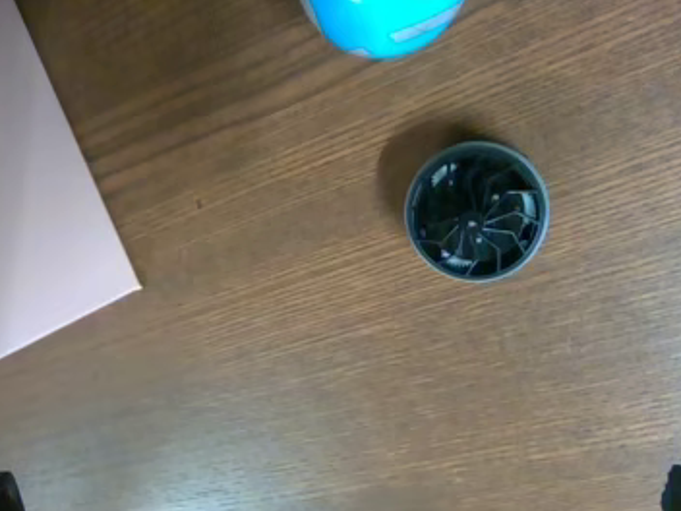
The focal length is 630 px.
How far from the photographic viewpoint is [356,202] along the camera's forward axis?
0.896 ft

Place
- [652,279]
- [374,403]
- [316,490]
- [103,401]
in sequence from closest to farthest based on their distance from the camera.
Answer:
[652,279] → [374,403] → [316,490] → [103,401]

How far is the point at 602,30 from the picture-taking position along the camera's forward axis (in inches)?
9.14

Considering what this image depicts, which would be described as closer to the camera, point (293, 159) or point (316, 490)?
point (293, 159)

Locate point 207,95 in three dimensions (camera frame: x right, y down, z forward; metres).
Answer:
(-0.059, -0.071, 0.280)

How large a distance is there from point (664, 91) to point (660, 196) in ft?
0.126

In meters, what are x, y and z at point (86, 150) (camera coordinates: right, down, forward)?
(-0.123, -0.051, 0.303)

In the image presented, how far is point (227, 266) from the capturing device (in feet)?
0.977

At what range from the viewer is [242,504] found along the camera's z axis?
0.331 meters

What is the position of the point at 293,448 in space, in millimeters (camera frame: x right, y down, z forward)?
(-24, 97, 313)

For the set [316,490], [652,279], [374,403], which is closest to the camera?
[652,279]

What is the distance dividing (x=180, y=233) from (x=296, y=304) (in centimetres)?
6.6

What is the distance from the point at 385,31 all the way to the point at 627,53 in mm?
93

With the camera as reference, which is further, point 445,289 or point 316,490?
point 316,490

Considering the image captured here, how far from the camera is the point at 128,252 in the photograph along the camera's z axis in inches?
12.24

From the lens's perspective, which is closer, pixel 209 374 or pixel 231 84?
pixel 231 84

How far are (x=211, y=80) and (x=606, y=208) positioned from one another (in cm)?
17.3

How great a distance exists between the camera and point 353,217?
275mm

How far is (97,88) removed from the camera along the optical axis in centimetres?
29.3

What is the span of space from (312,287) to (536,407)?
11.2 cm

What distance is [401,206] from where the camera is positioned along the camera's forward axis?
0.268 m

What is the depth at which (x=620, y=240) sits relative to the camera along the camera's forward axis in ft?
0.814

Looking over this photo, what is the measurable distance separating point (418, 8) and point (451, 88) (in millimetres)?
56
